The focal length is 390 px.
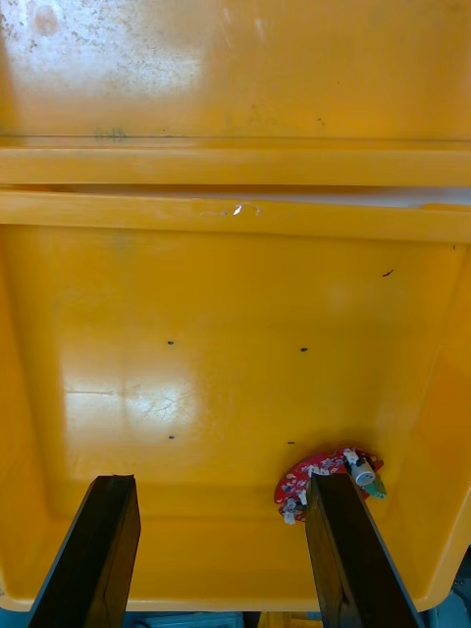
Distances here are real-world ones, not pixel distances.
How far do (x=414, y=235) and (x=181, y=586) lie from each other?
0.302 metres

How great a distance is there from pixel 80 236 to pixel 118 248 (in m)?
0.024

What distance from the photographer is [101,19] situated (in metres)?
0.197

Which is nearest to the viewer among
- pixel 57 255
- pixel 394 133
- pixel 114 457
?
pixel 394 133

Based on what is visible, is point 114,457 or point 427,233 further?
point 114,457

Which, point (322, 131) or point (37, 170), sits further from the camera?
point (322, 131)

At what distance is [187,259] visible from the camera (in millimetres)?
248

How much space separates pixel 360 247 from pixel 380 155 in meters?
0.090

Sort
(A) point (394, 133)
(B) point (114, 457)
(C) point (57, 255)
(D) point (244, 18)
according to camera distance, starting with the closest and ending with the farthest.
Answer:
1. (D) point (244, 18)
2. (A) point (394, 133)
3. (C) point (57, 255)
4. (B) point (114, 457)

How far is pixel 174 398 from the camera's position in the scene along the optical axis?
29.0cm

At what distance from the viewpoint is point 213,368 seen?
0.280 m

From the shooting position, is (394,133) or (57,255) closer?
(394,133)

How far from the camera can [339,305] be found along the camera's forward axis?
0.263 meters

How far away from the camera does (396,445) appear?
31.3 cm

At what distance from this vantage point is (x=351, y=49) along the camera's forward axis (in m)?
0.205

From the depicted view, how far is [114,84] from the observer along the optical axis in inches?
8.23

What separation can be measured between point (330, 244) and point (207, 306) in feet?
0.294

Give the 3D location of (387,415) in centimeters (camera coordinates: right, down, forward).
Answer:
(12.6, 8.7, 30.0)

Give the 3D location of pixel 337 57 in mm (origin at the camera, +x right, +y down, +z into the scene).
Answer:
(60, -133, 206)

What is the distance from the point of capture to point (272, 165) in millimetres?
165

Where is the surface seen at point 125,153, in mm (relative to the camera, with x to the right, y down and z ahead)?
(-43, -64, 162)

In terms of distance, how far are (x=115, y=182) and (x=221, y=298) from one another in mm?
114

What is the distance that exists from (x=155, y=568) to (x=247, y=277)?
246mm
